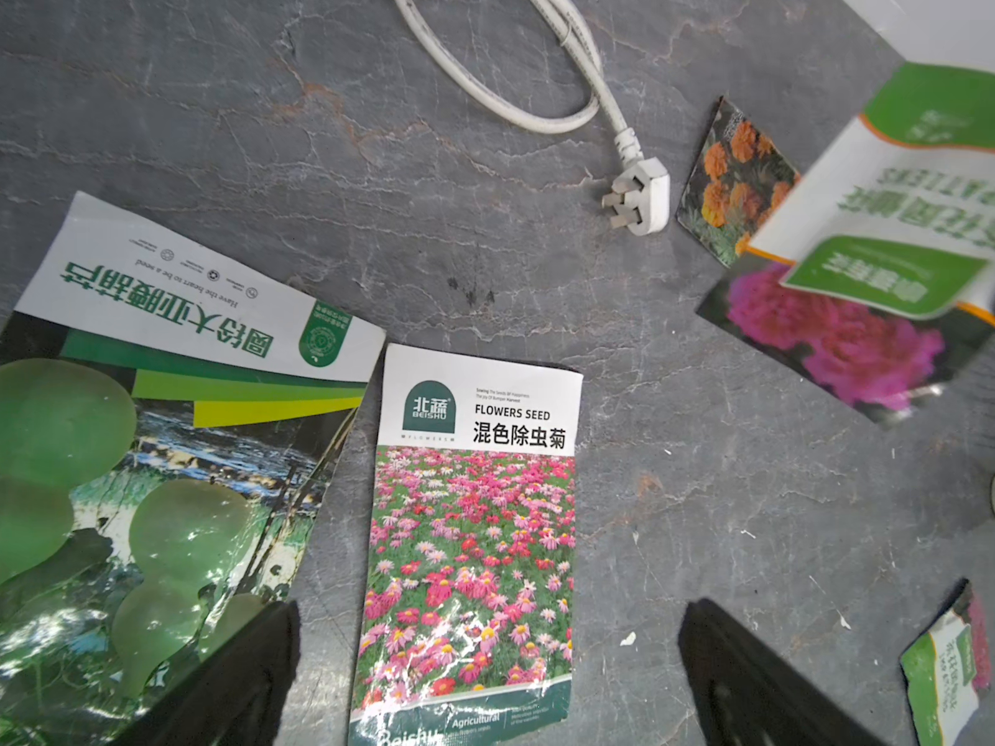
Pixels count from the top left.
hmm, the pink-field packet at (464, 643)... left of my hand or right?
Left for the pink-field packet at (464, 643).
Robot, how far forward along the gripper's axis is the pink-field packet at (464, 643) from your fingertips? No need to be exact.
Roughly 6 centimeters.
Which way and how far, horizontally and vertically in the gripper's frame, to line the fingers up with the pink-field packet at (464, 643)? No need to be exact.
Move 1 centimeter to the left and 11 centimeters down.
